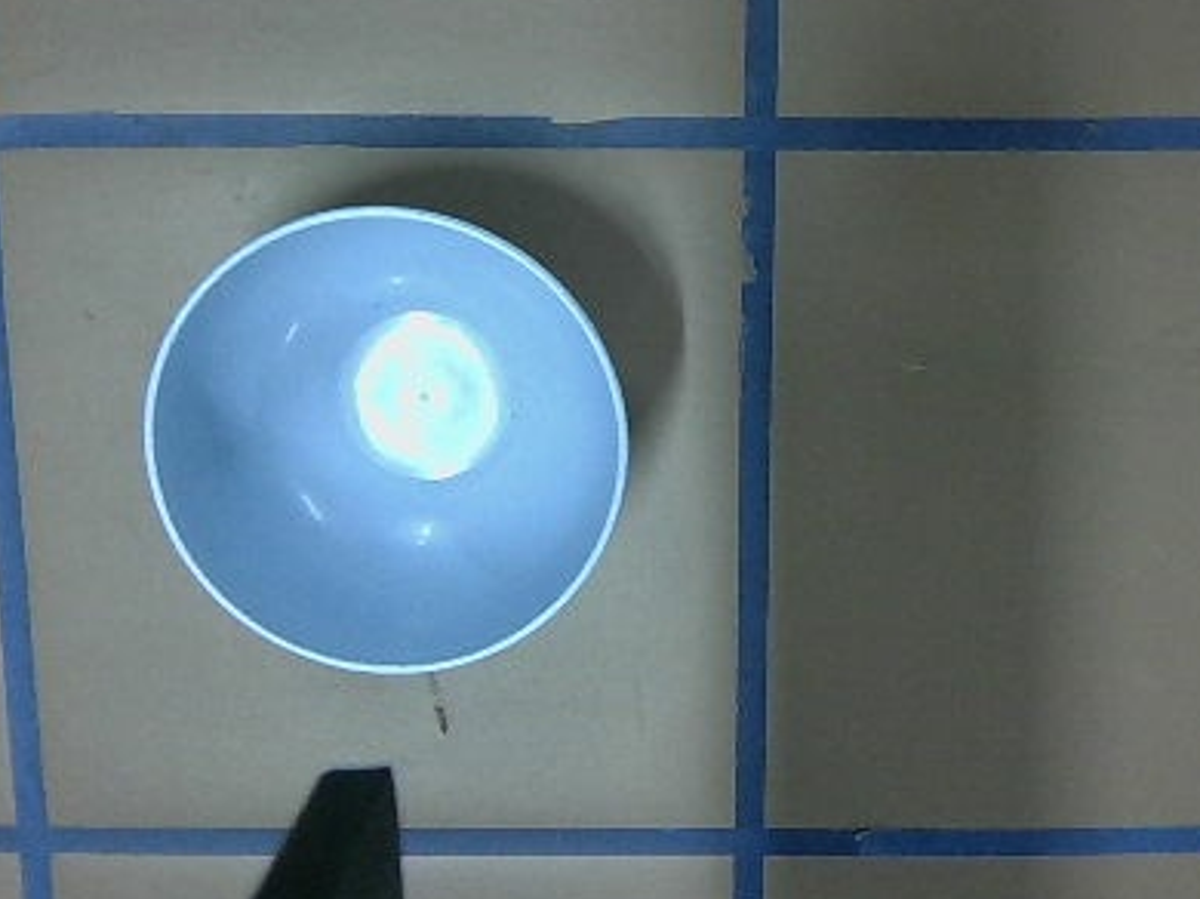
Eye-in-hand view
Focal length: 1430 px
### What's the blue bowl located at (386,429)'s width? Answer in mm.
Around 135 mm, I'd say.

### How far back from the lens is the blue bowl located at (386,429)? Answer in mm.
It's about 452 mm away.

